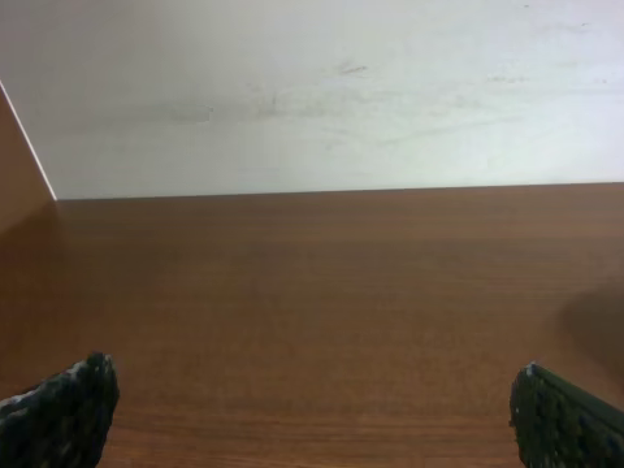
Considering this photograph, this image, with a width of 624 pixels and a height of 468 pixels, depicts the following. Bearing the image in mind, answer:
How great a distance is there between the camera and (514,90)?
1.746ft

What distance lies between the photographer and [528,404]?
0.293 ft

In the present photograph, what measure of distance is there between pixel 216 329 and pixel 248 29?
0.39 meters

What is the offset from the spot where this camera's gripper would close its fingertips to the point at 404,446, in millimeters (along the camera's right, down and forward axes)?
(58, 101, 170)

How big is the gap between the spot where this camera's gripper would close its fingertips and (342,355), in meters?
0.25

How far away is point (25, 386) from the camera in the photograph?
1.142 ft

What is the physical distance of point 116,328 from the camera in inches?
15.86

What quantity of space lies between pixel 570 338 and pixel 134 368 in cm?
35.4

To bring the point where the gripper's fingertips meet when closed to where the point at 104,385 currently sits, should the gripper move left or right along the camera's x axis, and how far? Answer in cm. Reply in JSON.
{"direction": "left", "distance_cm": 4.6}

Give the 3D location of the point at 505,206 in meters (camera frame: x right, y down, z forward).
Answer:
(0.247, -0.036, 0.533)

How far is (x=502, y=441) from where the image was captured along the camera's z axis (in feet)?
0.85

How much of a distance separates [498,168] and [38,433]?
2.001 ft

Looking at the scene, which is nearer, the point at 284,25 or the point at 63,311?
the point at 63,311

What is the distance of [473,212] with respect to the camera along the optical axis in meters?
0.53

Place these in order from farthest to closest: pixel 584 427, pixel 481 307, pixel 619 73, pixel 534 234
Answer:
1. pixel 619 73
2. pixel 534 234
3. pixel 481 307
4. pixel 584 427

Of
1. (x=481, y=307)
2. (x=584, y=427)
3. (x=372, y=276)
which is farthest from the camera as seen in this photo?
(x=372, y=276)

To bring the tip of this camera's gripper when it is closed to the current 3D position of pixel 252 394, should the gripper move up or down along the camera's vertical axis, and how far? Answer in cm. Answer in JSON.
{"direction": "down", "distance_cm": 8.6}

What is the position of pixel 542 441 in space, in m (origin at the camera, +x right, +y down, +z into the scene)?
(0.047, 0.042, 0.084)

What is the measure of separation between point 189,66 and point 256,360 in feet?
1.41

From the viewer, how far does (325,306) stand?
0.40 metres

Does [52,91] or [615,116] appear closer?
[615,116]

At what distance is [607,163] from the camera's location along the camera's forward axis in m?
0.56

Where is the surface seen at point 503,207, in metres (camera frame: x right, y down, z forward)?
(0.244, -0.034, 0.530)

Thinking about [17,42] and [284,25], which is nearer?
[284,25]

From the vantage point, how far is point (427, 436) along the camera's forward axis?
0.885ft

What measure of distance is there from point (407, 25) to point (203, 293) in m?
0.40

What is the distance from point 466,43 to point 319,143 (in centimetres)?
22.8
